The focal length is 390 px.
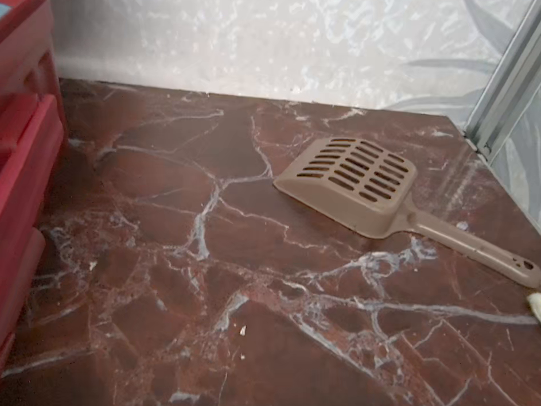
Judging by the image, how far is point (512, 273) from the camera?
29.2 cm

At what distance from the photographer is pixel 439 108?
48.7 centimetres

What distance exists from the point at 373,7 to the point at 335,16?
0.039 metres

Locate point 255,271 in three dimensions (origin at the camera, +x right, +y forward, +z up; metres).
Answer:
(-0.012, 0.254, -0.043)

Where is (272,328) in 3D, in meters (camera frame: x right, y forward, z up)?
(0.000, 0.226, -0.069)

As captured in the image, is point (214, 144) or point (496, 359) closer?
point (496, 359)

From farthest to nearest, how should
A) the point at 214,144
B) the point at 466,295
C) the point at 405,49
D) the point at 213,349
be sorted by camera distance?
the point at 405,49
the point at 214,144
the point at 466,295
the point at 213,349

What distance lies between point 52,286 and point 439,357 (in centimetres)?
23.1

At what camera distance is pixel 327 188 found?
0.980 ft

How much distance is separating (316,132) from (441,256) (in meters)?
0.163

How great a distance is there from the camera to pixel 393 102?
1.565 feet

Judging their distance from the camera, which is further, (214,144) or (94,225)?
(214,144)

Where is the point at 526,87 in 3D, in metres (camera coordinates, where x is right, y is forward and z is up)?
(0.267, 0.451, 0.113)

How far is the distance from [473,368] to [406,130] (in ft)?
0.832

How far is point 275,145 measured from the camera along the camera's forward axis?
367 mm

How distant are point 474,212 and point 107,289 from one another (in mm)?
297

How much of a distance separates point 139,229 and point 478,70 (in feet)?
1.339

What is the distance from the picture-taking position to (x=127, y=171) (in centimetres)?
30.3

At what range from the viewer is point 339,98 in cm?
46.8

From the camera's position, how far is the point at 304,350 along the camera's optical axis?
219 mm

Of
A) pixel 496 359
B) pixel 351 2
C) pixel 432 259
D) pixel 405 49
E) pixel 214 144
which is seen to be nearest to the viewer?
pixel 496 359

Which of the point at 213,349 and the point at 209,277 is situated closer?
the point at 213,349

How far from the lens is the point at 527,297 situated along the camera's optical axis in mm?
278
